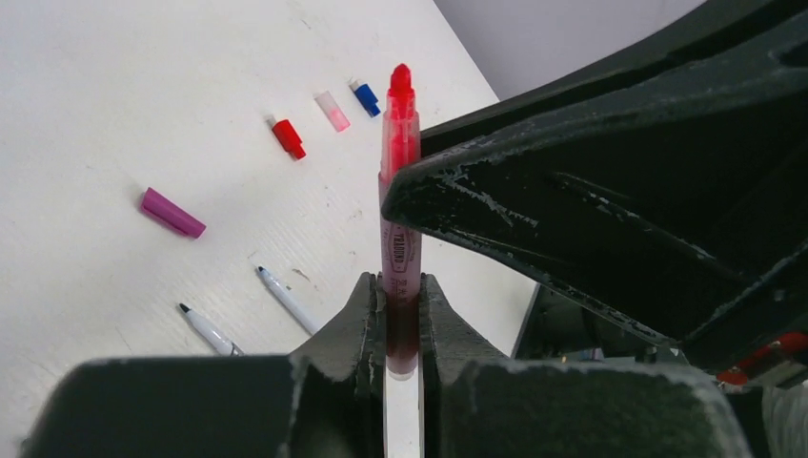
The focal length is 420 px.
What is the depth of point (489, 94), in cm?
64.3
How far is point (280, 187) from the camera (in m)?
0.337
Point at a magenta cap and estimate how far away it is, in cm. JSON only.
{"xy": [158, 207], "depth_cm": 26.1}
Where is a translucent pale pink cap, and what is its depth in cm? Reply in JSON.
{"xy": [324, 99], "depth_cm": 40.1}
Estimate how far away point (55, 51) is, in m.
0.258
